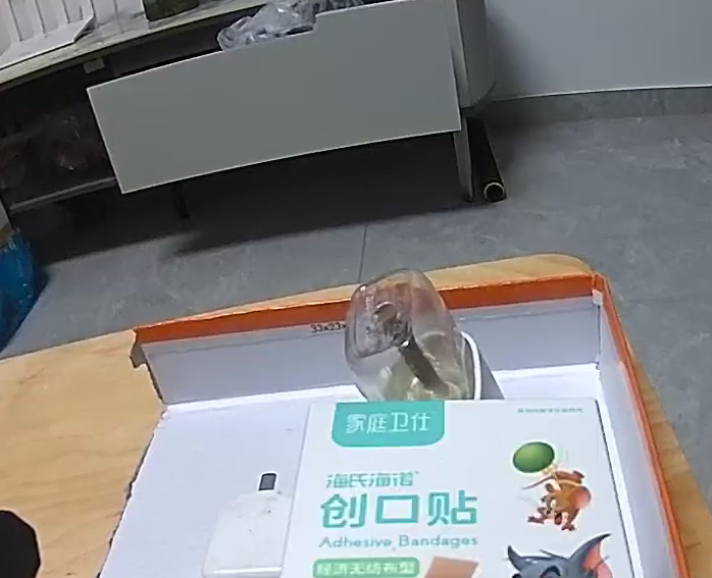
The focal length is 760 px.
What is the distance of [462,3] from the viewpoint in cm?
124.2

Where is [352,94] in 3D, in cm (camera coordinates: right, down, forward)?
(-1.1, -32.0, 122.0)

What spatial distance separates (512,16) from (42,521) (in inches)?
60.52

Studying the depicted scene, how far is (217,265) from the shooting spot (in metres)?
1.409

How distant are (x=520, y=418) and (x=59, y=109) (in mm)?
1481

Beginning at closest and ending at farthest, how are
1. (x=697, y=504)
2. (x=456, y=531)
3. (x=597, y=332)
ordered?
1. (x=456, y=531)
2. (x=697, y=504)
3. (x=597, y=332)

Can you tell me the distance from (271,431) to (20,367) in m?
0.223

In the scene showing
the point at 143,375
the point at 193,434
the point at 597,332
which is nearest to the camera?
the point at 597,332

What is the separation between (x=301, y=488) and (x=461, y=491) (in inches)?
1.25

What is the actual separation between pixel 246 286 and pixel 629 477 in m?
1.099

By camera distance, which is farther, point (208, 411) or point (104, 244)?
point (104, 244)

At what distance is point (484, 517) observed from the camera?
13.4 centimetres

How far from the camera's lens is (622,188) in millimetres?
1390

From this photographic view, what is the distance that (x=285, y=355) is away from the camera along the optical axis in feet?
1.214

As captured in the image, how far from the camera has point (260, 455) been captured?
0.345 metres

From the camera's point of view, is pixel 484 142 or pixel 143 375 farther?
pixel 484 142

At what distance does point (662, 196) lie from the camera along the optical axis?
4.395 feet

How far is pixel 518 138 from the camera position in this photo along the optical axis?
1.656 m

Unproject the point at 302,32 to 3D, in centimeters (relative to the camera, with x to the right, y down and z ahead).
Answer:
(-9.4, -42.0, 118.8)

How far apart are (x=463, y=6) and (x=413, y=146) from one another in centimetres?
47.9

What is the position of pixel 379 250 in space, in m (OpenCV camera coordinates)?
(0.041, -0.068, 1.340)

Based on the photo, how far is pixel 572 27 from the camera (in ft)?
5.248

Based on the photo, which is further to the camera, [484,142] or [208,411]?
[484,142]
